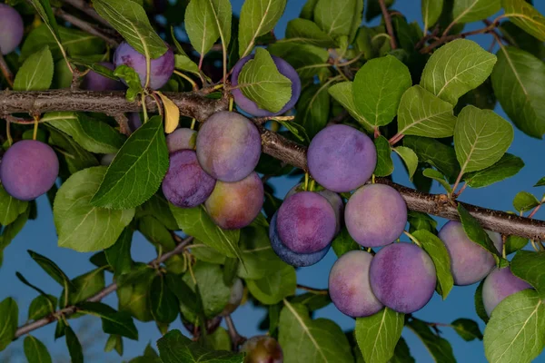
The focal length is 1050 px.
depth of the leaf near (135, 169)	0.624 m
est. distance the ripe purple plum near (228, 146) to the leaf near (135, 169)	0.057 m
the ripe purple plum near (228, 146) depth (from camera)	0.622 m
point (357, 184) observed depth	0.642 m
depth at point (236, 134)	0.627 m
